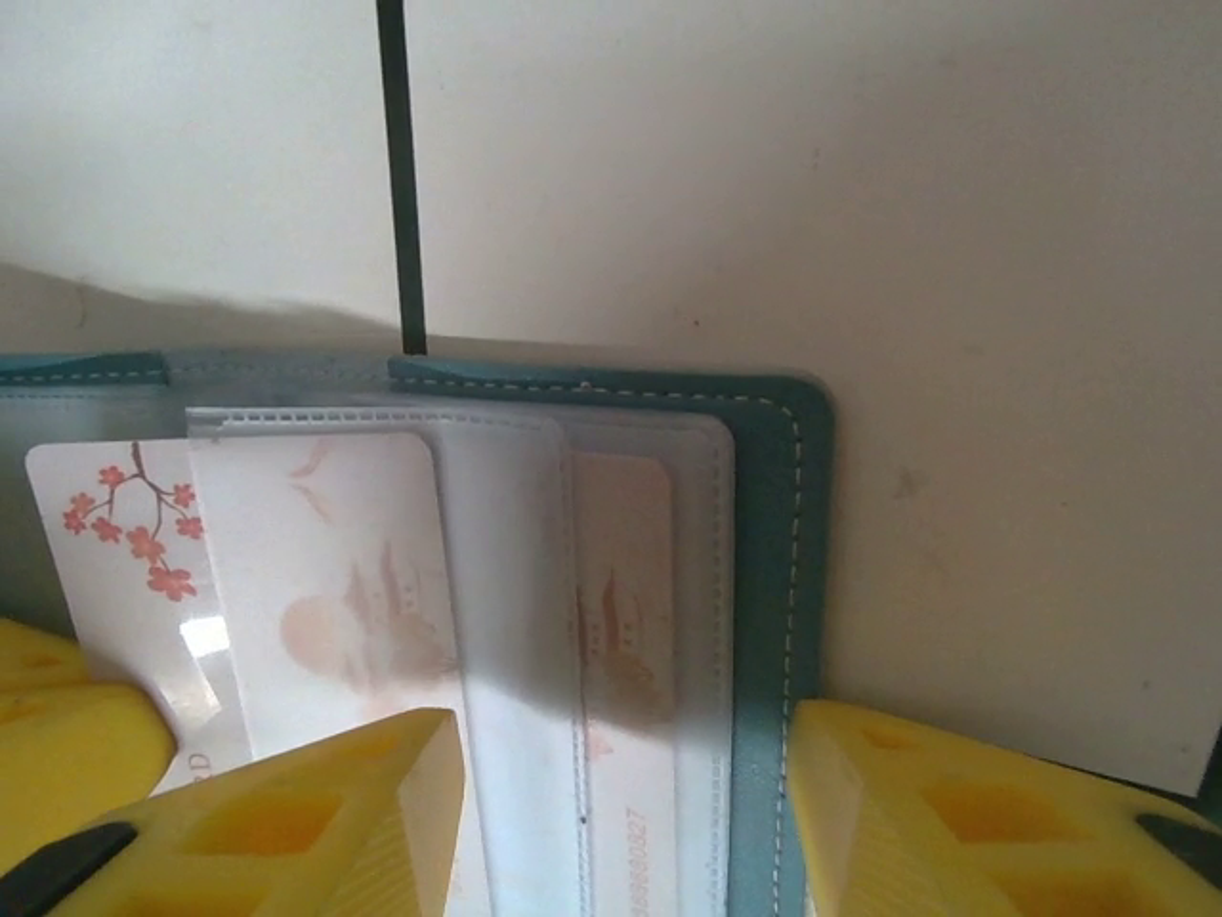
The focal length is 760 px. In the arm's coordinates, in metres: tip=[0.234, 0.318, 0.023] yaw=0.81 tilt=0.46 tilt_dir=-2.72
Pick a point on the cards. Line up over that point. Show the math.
Cards: at (325, 554)
Going straight down, the gripper lands at: (649, 712)
Offset right in the picture ≈ -0.050 m
Offset up in the picture ≈ 0.016 m
Picture right, in the arm's axes = (cos(yaw), sin(yaw)) = (cos(0.81), sin(0.81)) = (0.689, 0.724)
Picture up, in the arm's axes = (-sin(yaw), cos(yaw)) = (-0.724, 0.689)
Move = offset right × picture right + offset up × picture up = -0.050 × (0.689, 0.724) + 0.016 × (-0.724, 0.689) = (-0.046, -0.025) m
New position = tip + move = (0.234, 0.318) + (-0.046, -0.025) = (0.188, 0.293) m
Length of the move = √((-0.046)² + (-0.025)²) = 0.052 m
Lined up before moving (within 0.02 m)? 0.052 ≥ 0.02, so no
